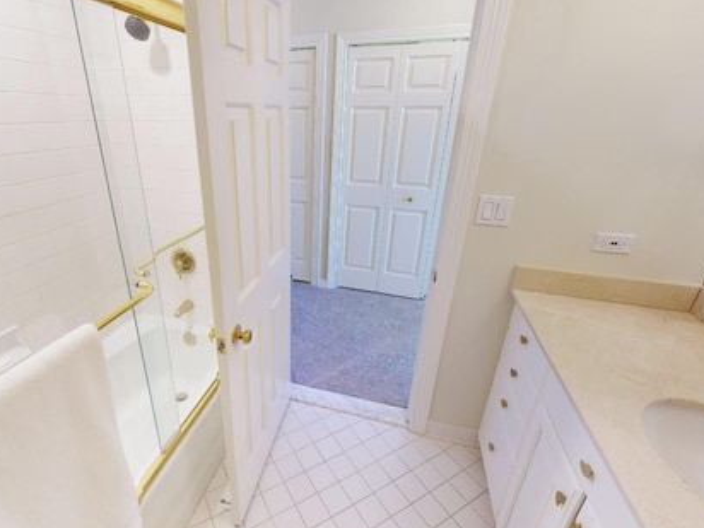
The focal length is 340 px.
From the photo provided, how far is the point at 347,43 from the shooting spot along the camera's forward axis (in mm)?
2380

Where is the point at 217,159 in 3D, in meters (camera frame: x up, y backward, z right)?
(0.25, -0.77, -0.34)

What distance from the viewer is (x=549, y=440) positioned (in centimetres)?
109

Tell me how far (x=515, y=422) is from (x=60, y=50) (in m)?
2.35

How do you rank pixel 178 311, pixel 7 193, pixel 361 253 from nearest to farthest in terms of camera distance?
1. pixel 7 193
2. pixel 178 311
3. pixel 361 253

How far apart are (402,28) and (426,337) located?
202cm

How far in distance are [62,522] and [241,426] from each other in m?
0.54

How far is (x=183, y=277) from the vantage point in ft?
5.65

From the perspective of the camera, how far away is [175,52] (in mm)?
1371

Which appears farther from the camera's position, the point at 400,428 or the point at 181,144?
the point at 400,428

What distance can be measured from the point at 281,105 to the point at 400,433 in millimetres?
1629

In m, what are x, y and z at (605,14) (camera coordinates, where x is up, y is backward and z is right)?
(0.75, -1.17, 0.73)

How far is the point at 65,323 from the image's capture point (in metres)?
1.46

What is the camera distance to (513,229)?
1.44 metres

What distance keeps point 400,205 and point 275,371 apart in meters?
1.75

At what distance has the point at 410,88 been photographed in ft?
8.18

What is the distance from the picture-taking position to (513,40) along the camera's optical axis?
1.20 m

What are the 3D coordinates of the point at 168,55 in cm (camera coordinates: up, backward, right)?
(94, -137, -84)

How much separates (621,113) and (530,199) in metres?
0.34

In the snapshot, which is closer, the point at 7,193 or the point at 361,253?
the point at 7,193

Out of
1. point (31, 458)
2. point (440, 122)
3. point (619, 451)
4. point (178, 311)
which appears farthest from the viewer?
point (440, 122)

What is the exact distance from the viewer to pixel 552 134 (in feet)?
4.26

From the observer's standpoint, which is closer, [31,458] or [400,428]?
[31,458]
